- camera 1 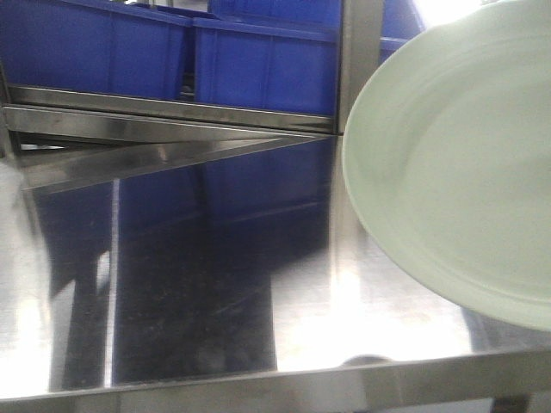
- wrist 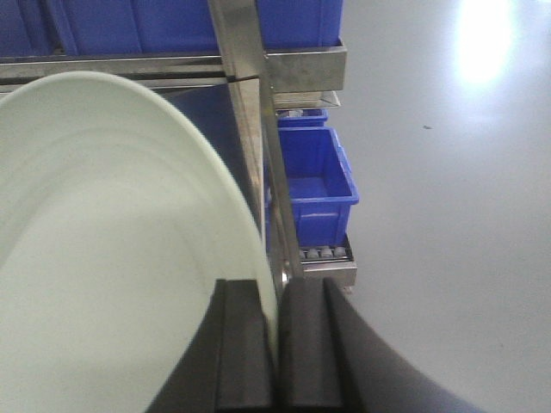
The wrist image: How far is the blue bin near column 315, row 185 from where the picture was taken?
53.4 inches.
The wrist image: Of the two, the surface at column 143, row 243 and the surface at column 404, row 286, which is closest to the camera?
The surface at column 143, row 243.
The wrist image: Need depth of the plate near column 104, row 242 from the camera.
6.5 inches.
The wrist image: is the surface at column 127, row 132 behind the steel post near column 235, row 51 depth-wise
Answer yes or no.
No.
